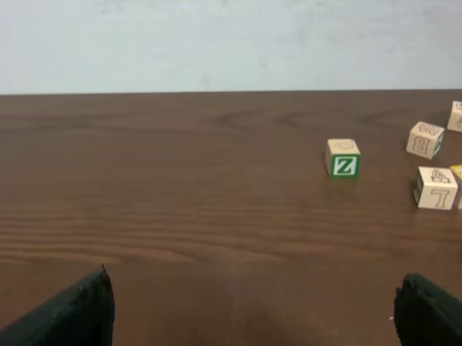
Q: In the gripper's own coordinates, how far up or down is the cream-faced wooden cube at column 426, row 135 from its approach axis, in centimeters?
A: Shift 10.0 centimeters down.
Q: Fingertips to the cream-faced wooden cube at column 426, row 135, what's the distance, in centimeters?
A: About 39.1 centimeters straight-line.
